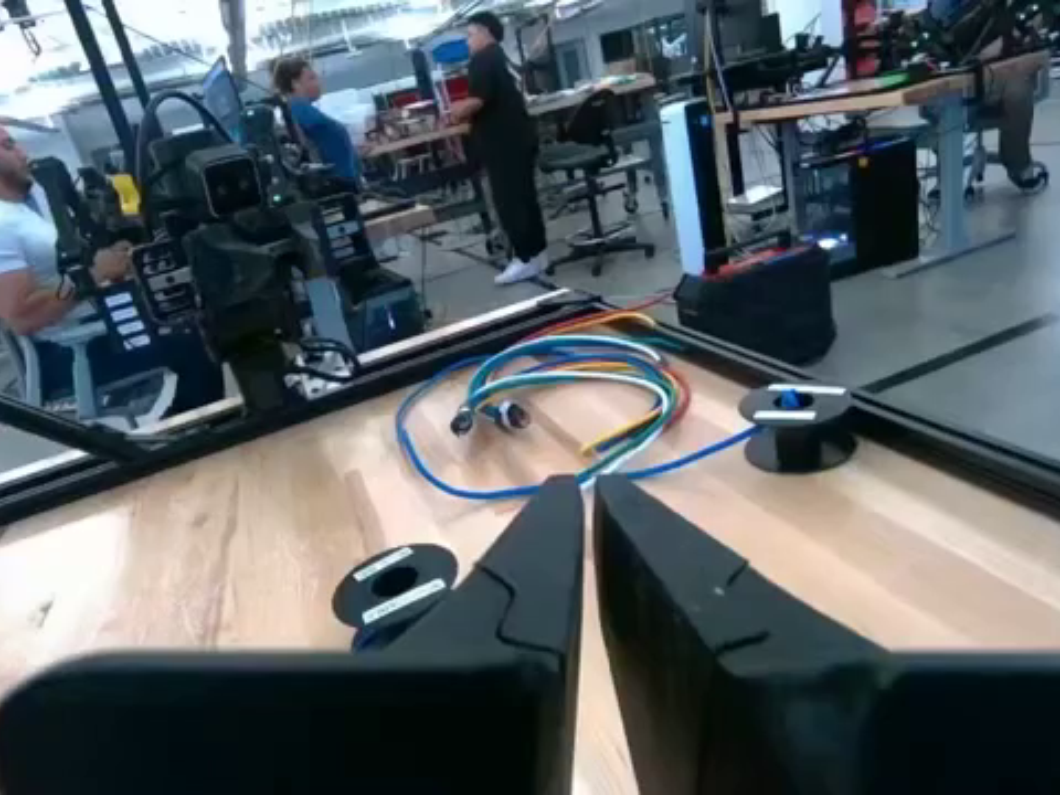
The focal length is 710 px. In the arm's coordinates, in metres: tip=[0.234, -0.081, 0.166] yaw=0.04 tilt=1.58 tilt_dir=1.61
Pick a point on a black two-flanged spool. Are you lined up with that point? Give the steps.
Black two-flanged spool: at (802, 442)
Spot straight below the gripper: below the picture
Offset right in the picture ≈ 0.131 m
Offset up in the picture ≈ 0.308 m
Picture right, in the arm's axes = (cos(yaw), sin(yaw)) = (cos(0.04), sin(0.04)) = (0.999, 0.040)
Picture up, in the arm's axes = (-sin(yaw), cos(yaw)) = (-0.040, 0.999)
Move = offset right * picture right + offset up * picture up = 0.131 * (0.999, 0.040) + 0.308 * (-0.040, 0.999) = (0.119, 0.313) m
Goal = tip + move = (0.234, -0.081) + (0.119, 0.313) = (0.353, 0.232) m
Length of the move = sqrt(0.119^2 + 0.313^2) = 0.335 m
Lined up (within 0.02 m)? 0.335 >= 0.02, so no
